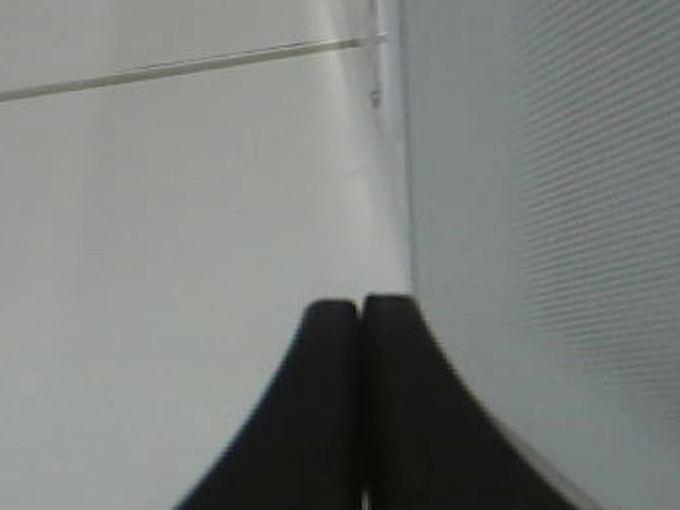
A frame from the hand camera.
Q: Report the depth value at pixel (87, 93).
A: 558 millimeters
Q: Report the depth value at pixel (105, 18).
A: 618 millimeters
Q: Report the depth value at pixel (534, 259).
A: 281 millimeters
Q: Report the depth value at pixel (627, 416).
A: 282 millimeters
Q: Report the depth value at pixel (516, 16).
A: 236 millimeters
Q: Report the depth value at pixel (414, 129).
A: 298 millimeters
